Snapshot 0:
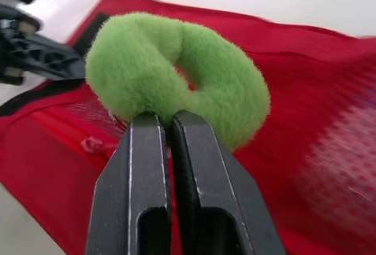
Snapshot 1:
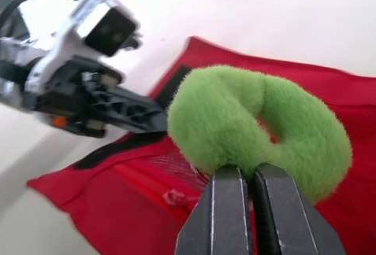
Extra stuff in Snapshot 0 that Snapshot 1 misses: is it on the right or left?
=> right
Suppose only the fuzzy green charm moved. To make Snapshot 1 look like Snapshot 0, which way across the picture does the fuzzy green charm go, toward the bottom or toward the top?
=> toward the top
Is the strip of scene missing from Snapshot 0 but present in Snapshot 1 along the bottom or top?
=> top
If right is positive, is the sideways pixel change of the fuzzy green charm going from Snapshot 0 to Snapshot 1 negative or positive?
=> positive
